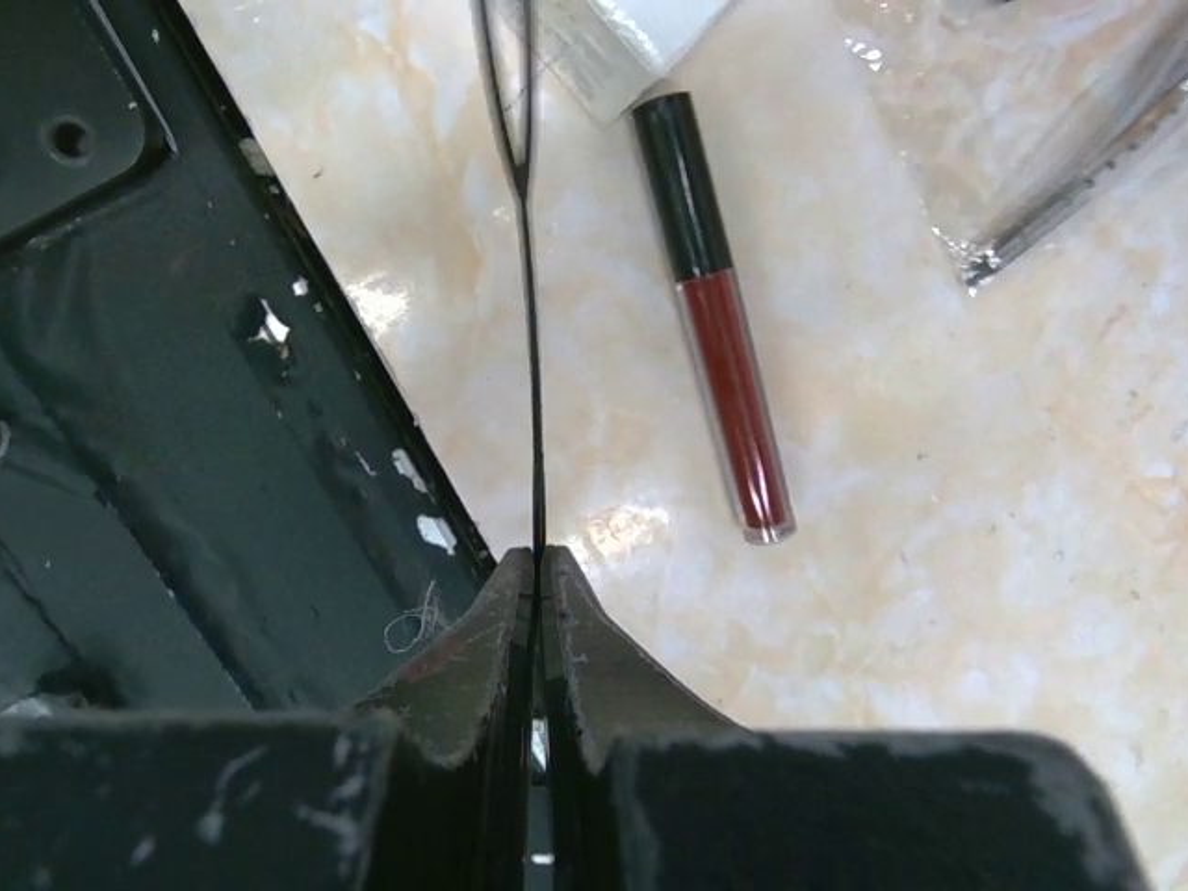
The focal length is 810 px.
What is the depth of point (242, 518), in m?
0.18
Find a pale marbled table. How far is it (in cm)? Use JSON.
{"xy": [1073, 539], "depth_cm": 21.7}
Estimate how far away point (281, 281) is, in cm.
17.4
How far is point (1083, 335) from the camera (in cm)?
20.5
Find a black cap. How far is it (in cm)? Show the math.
Pixel: (684, 186)
Edges: (659, 98), (705, 274)
Apparent size = √((705 - 659)² + (274 - 98)²) = 182 px
True size ≈ 3.8 cm
Depth = focal length · true size / apparent size = 810 · 3.8 / 182 = 16.9 cm
